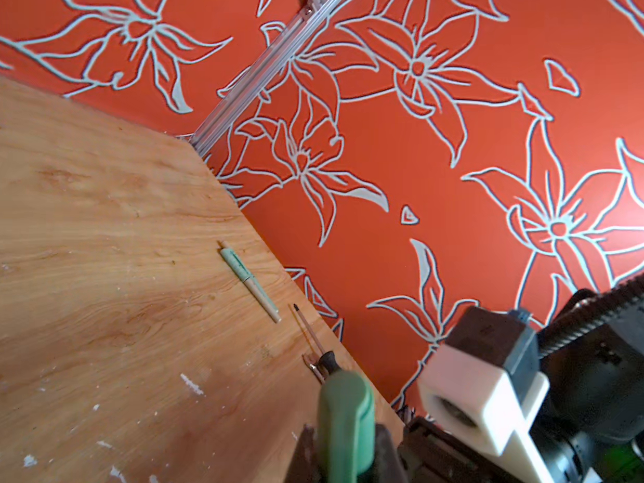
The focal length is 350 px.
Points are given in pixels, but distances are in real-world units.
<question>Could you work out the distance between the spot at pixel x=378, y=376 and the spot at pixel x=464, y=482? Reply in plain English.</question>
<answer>Around 626 millimeters, point to point.</answer>
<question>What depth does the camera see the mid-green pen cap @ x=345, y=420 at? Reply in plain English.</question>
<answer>72 millimeters, roughly.</answer>
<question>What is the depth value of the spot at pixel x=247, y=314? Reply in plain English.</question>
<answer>Its depth is about 502 millimeters.</answer>
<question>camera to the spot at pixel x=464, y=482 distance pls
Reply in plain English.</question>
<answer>About 168 millimeters.</answer>
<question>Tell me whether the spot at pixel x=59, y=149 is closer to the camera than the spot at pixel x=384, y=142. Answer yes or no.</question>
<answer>yes</answer>
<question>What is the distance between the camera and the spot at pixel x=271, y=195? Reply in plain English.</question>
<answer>About 815 millimeters.</answer>
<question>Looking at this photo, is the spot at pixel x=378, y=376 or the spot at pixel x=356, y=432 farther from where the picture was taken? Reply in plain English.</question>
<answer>The more distant is the spot at pixel x=378, y=376.</answer>
